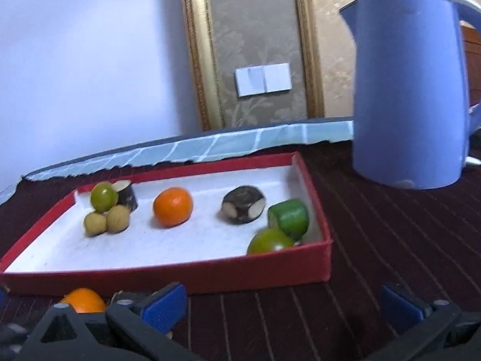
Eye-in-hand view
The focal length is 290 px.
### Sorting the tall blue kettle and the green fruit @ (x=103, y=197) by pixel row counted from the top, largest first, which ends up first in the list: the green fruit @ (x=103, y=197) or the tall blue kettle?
the green fruit

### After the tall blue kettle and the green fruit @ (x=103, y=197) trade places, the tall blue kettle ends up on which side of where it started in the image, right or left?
left

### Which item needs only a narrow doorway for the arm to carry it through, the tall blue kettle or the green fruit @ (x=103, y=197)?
the green fruit

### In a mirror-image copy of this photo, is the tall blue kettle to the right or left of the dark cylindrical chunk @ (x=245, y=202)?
left

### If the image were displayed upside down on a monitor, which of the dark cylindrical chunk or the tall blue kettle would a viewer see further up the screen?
the dark cylindrical chunk

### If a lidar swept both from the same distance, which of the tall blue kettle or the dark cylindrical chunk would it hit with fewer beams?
the dark cylindrical chunk

